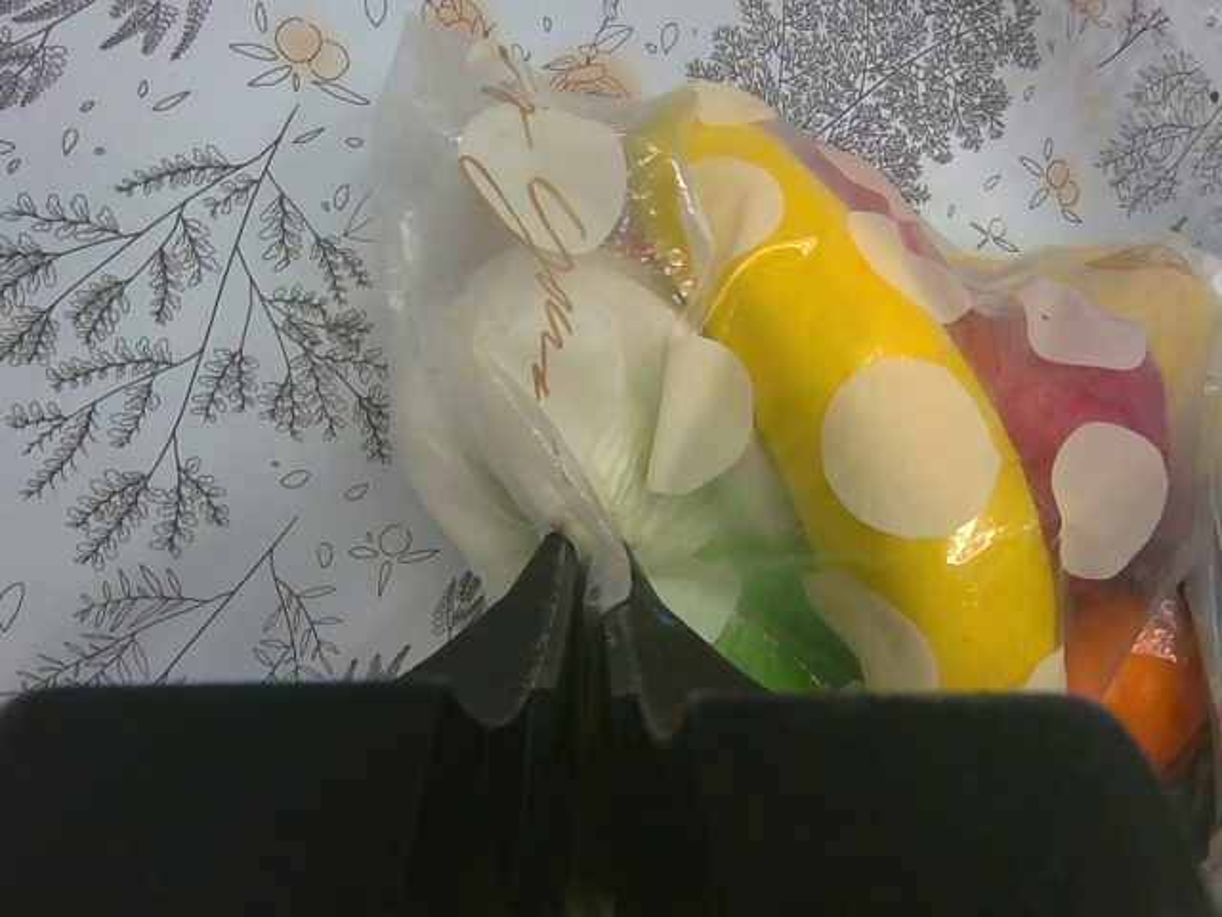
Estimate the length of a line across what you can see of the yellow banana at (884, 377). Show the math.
True size ~ 3.7 cm
Opposite edges: (767, 441), (952, 342)
Size in pixels = sqrt((952 - 767)**2 + (441 - 342)**2) = 210 px
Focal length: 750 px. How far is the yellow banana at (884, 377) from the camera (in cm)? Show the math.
Distance = focal length * true size / size in pixels = 750 * 3.7 / 210 = 13.2 cm
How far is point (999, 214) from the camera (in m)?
0.244
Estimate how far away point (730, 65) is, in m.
0.213
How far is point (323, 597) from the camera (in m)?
0.192
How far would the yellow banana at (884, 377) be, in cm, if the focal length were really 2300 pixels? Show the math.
Distance = focal length * true size / size in pixels = 2300 * 3.7 / 210 = 40.5 cm
